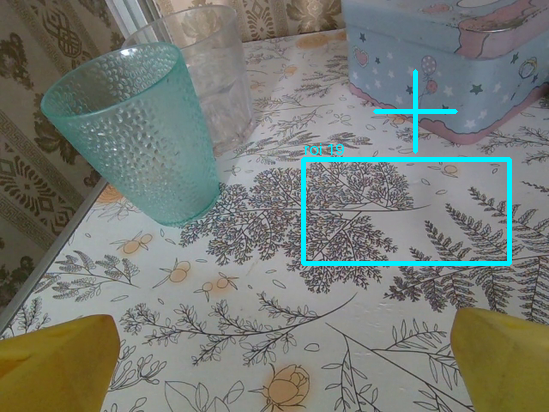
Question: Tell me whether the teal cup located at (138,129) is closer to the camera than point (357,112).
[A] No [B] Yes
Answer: B

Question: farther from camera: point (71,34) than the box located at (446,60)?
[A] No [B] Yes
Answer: B

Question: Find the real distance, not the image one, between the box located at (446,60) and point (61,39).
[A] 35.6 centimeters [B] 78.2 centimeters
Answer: A

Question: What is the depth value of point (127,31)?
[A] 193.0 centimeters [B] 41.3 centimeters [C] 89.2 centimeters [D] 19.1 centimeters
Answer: B

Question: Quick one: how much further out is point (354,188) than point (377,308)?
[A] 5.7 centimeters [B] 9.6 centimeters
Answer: A

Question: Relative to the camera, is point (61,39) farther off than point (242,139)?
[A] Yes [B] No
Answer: A

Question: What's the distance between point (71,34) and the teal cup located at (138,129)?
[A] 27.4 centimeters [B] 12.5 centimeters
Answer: A

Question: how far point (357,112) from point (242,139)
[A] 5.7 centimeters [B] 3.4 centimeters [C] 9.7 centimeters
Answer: C

